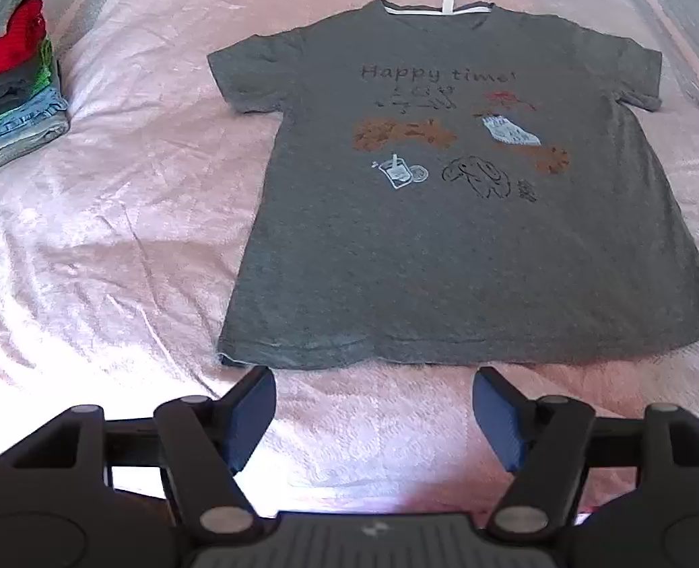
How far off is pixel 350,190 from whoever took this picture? Its depth is about 20.4 in.
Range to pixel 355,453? It's 15.4 in away.
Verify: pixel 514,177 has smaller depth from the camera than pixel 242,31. yes
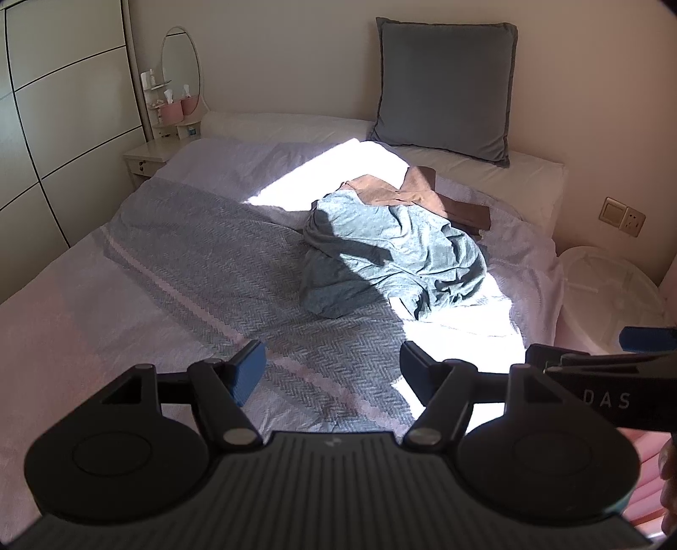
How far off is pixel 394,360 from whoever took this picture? Its depth is about 18.3 in.
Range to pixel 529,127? It's 26.7 in away.
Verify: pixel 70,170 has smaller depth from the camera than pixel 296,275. no
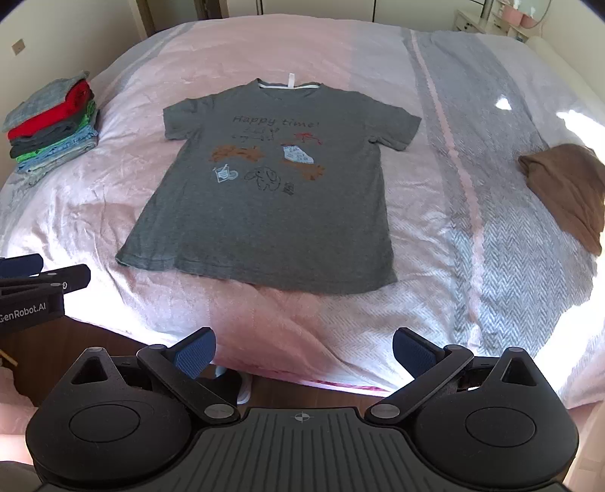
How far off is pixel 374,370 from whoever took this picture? Its depth is about 14.8 in.
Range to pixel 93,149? It's 24.1 in away.
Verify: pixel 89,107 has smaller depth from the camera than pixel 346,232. no
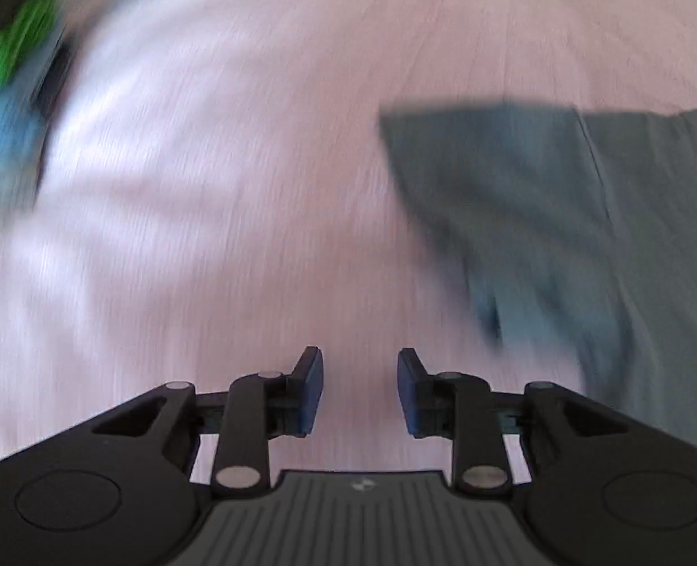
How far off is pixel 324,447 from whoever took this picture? Its depth is about 6.1 in.
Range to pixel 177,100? It's 10.4 in away.
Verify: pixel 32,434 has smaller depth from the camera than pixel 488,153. yes
